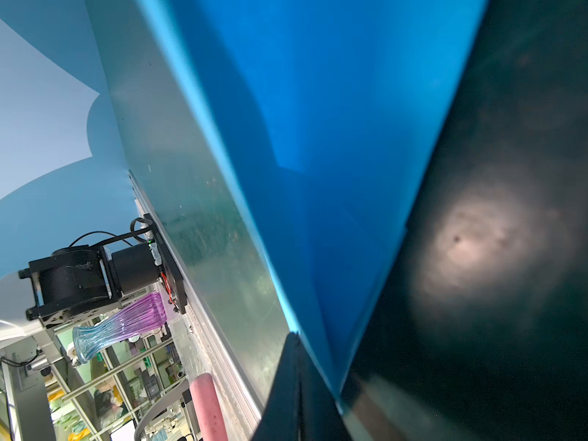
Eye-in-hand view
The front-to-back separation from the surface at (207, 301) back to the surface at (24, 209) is twenty-seven centimetres.
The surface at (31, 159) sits forty-nine centimetres from the camera.
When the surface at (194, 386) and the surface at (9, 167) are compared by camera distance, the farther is the surface at (9, 167).
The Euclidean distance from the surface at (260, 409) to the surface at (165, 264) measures twenty-four centimetres.
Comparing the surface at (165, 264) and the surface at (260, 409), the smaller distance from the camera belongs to the surface at (260, 409).
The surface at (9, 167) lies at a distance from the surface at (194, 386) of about fifty-four centimetres.
